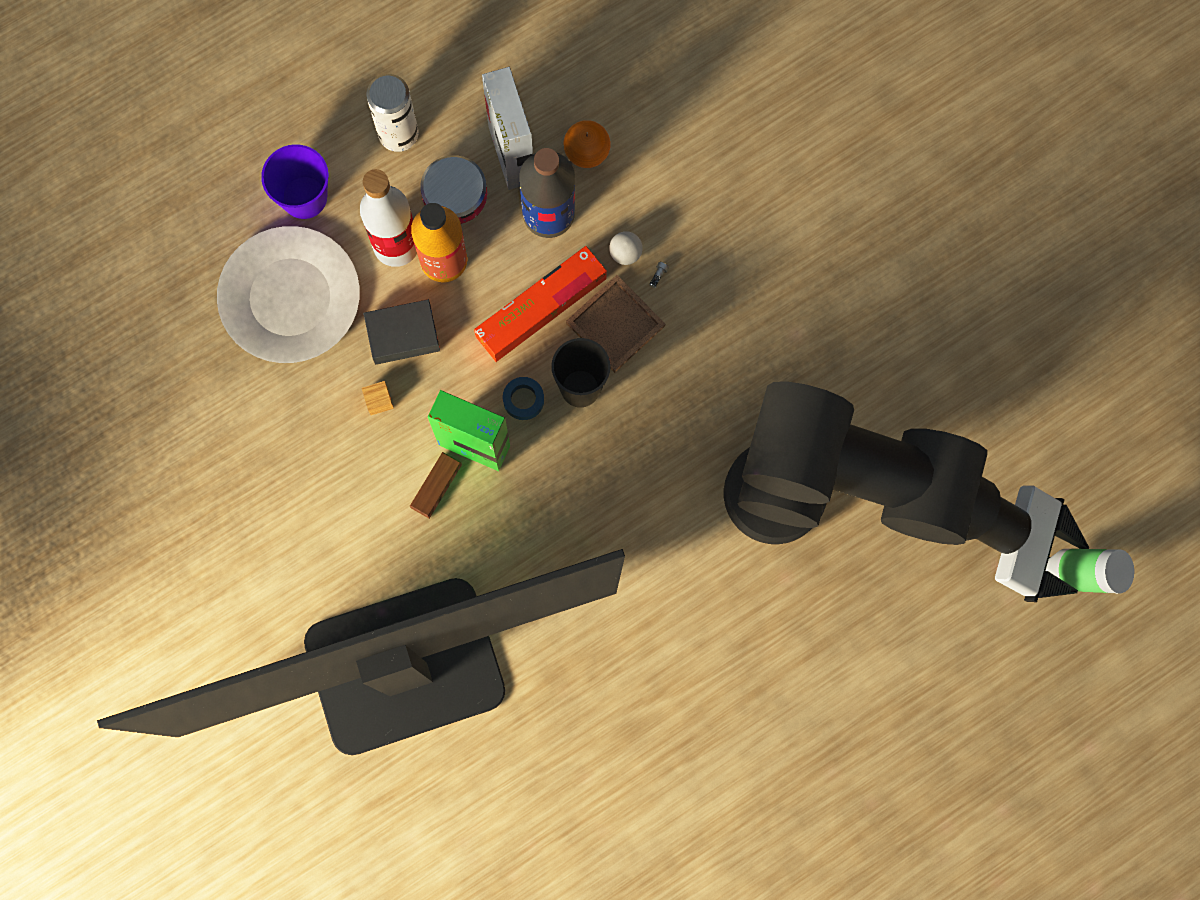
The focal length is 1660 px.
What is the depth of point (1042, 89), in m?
2.215
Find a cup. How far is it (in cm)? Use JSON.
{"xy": [296, 180], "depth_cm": 216.8}
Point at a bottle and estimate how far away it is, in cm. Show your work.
Position in the image: (1093, 569)
Endpoints: (1046, 571), (1133, 571)
Span in pixels = 1133 - 1046 = 87 px
True span ≈ 10.1 cm
Depth = focal length · true span / span in pixels = 1660 · 10.1 / 87 = 192.7 cm
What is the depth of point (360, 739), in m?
2.022
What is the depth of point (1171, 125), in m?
2.208
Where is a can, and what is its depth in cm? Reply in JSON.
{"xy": [392, 112], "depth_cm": 205.5}
